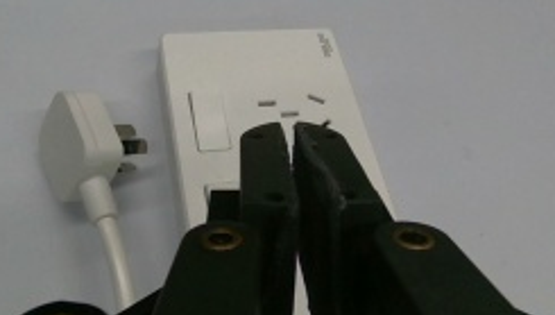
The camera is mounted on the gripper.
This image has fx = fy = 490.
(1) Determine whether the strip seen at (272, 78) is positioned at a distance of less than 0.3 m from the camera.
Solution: Yes
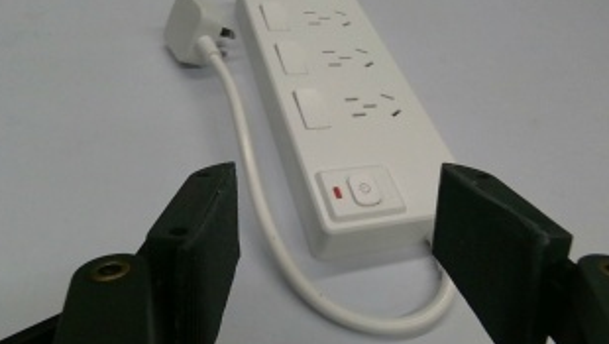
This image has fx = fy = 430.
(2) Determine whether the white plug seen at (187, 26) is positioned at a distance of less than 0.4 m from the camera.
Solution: Yes
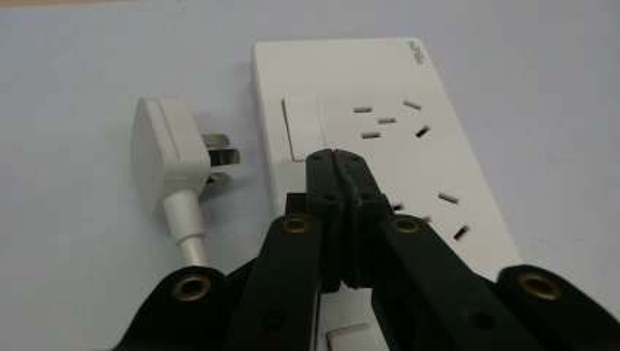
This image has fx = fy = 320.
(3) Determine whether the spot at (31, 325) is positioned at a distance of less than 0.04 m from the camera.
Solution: No
